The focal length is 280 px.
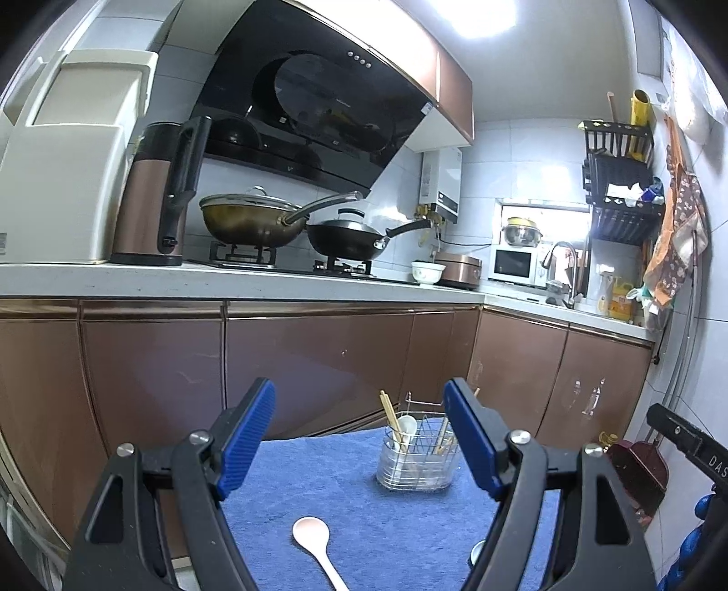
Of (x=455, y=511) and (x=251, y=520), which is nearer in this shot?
(x=251, y=520)

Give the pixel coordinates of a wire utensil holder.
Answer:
(417, 459)

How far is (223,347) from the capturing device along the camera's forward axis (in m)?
0.43

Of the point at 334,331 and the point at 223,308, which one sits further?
the point at 334,331

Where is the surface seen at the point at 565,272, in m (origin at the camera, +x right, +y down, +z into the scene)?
(1.221, -0.196, 1.323)

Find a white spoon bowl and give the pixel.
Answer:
[478,550]

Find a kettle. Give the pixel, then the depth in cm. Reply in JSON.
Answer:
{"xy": [155, 200], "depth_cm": 33.6}

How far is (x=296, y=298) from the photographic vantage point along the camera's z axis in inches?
20.43

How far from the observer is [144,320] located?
1.070 ft

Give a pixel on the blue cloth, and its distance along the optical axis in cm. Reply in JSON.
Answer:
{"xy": [364, 505], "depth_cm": 37.0}

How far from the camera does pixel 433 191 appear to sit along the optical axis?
156.0 centimetres

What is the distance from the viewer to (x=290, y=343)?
53.5 centimetres

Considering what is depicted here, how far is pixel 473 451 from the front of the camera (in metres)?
0.08

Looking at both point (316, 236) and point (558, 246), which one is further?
point (558, 246)

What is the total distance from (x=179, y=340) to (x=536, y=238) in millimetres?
1848

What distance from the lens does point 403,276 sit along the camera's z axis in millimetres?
1677

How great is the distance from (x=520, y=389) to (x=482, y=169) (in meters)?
1.52

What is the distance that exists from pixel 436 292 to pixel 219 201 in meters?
0.69

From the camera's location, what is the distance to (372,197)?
1.40m

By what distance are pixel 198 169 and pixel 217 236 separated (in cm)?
34.5

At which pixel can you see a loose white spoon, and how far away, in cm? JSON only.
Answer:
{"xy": [314, 541], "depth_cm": 27.2}

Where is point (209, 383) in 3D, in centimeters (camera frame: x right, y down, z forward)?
(-26.2, 13.6, 42.1)
